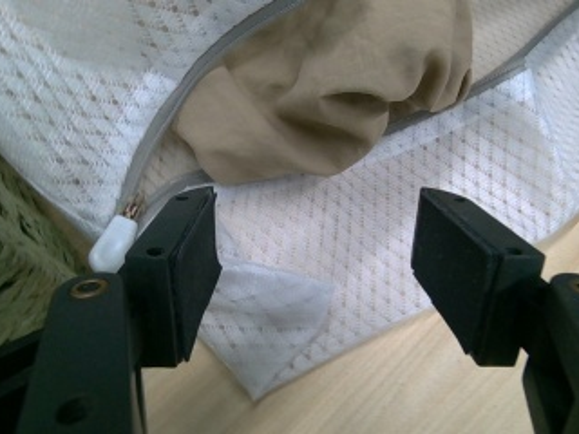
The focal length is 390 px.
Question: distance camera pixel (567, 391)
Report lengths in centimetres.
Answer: Around 6.3 centimeters.

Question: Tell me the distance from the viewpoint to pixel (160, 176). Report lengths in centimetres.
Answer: About 15.6 centimeters.

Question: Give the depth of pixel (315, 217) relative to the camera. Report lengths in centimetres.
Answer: Maybe 17.0 centimeters.

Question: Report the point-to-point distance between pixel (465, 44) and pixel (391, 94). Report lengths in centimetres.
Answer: I get 5.5 centimeters.

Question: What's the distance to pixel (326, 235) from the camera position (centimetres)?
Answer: 16.8 centimeters.

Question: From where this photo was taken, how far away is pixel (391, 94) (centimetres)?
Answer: Around 12.6 centimeters.

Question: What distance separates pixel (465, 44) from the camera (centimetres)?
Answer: Close to 15.4 centimeters.

